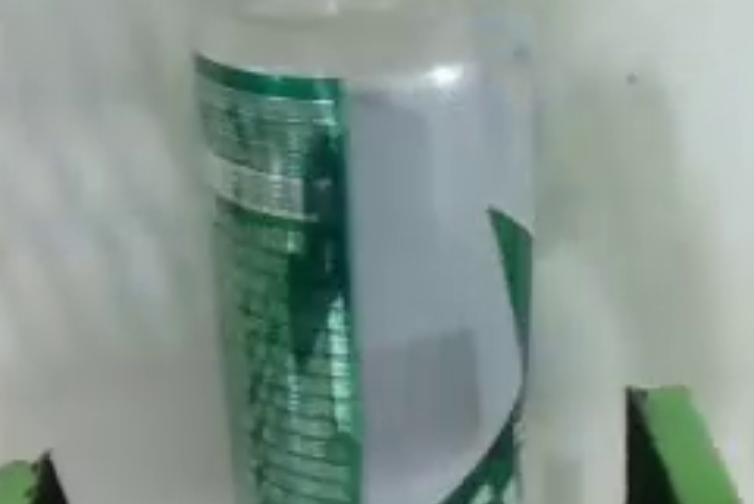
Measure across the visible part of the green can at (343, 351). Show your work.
Physical size ≈ 4.7 cm
Opposite edges: (220, 364), (531, 332)
Size in the image = √((531 - 220)² + (364 - 332)²) = 313 px
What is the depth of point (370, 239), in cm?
15.0
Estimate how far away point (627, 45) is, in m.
0.200
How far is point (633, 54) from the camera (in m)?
0.201
